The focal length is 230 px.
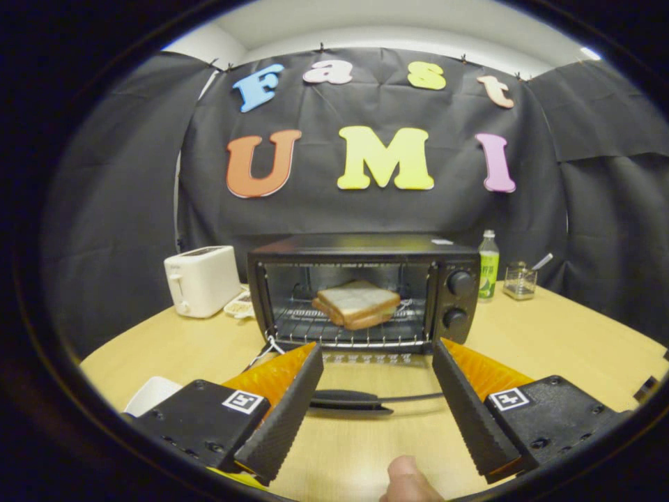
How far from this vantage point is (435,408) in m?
0.178

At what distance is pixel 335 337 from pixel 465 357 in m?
0.259

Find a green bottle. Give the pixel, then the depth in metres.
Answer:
(488, 266), 0.457 metres

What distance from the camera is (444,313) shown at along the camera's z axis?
0.273 metres

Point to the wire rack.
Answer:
(351,329)

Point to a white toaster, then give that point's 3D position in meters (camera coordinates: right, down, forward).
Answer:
(201, 280), at (-0.310, 0.072, 0.459)

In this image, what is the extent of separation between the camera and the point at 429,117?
29.32 inches

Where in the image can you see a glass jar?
[520,280]

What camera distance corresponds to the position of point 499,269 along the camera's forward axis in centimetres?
71.2

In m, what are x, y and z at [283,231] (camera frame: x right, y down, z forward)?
(-0.178, -0.079, 0.782)

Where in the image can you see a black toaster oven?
(364, 293)

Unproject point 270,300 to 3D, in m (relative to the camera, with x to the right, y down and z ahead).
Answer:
(-0.100, 0.084, 0.330)

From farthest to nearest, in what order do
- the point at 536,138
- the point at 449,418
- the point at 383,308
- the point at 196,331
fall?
the point at 536,138 > the point at 196,331 > the point at 383,308 > the point at 449,418

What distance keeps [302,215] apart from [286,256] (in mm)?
503

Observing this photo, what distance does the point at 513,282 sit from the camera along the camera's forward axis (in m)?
0.484

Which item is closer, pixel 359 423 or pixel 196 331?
pixel 359 423

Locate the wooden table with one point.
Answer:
(553, 335)

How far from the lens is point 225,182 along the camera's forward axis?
31.83 inches

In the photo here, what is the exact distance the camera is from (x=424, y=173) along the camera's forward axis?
73.1 cm

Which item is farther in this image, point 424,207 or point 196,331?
point 424,207

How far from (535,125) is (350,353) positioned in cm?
139.7

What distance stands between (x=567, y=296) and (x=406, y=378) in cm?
105.5

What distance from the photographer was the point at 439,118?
0.740 m
